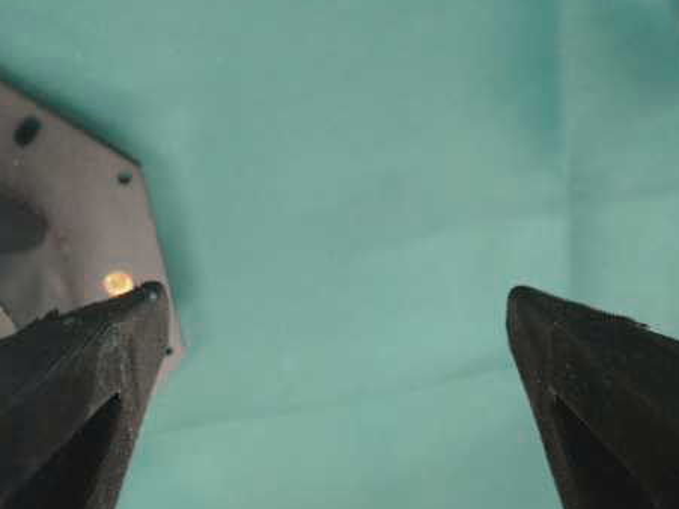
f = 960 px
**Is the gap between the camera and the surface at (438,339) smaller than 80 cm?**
Yep

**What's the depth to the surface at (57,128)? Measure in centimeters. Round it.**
The surface at (57,128) sits about 37 cm away.

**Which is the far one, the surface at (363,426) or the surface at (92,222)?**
The surface at (363,426) sits farther back.

